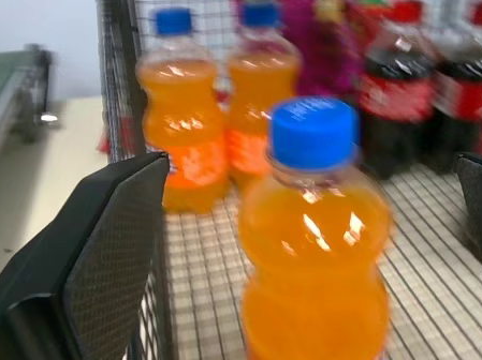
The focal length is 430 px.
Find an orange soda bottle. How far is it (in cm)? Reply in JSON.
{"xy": [317, 219], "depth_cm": 14.0}
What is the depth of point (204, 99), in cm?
31.9
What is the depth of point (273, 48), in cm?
32.4
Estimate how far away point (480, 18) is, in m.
0.34
